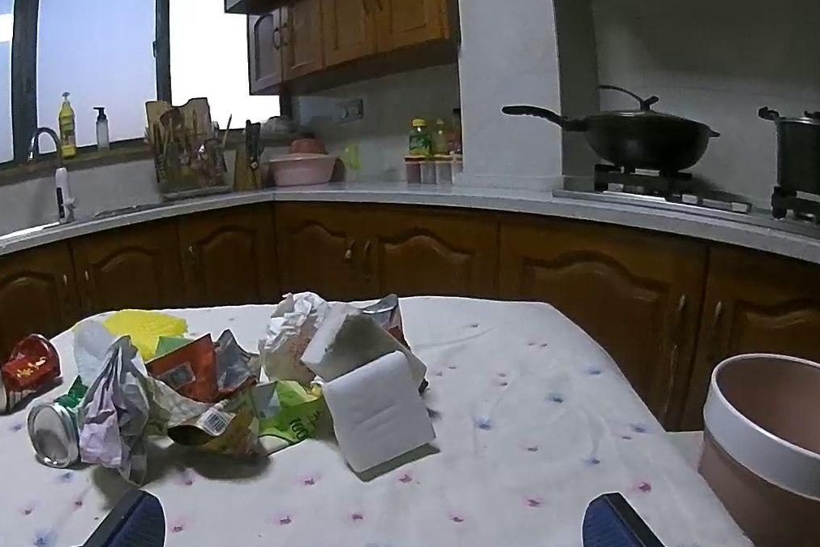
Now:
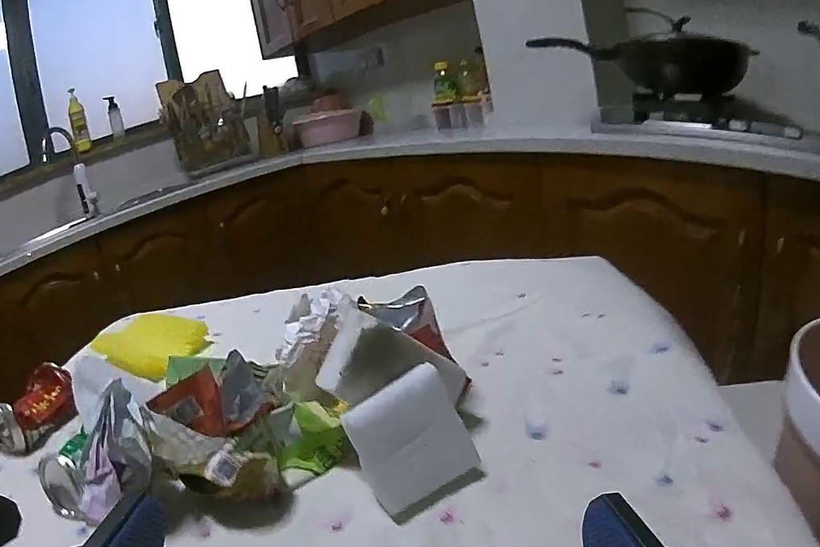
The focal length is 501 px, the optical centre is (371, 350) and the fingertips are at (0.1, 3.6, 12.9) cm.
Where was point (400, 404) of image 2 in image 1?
[374, 380]
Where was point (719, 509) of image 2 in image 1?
[640, 484]
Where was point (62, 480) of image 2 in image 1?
[54, 425]
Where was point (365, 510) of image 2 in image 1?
[334, 471]
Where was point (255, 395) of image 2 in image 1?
[241, 372]
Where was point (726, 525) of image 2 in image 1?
[645, 495]
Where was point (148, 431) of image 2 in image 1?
[150, 382]
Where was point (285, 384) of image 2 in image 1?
[266, 369]
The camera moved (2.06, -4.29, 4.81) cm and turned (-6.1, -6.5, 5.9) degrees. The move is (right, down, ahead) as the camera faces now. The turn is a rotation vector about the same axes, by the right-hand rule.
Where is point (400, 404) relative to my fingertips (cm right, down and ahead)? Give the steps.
Same point in image 1: (374, 380)
Lens distortion: small
Corrected for the turn = (374, 380) rotated by (6.1, 6.5, -5.9) degrees = (431, 323)
Shift in y = 323 - 404 = -81 px
Pixels from centre = 323 - 350 = -27 px
Depth = (focal length * move down - pixels from centre * move ahead) / shift = (501 * (-4.29) - (-27) * 4.81) / (-81) = (-2149.29 - (-129.87)) / (-81) = -2019.42 / (-81) = 24.9 cm
Right of the camera = (x - centre x) * depth / focal length = (400 - 371) * 24.9 / 501 = 1.4 cm
Down from the camera = (y - centre y) * depth / focal length = (404 - 350) * 24.9 / 501 = 2.7 cm
From the fingertips = (right, down, depth) - fingertips = (1.4, 2.7, 24.9) - (0.1, 3.6, 12.9) = (1.3, -0.9, 12.0) cm
Would the fingertips close on that exact spot? no
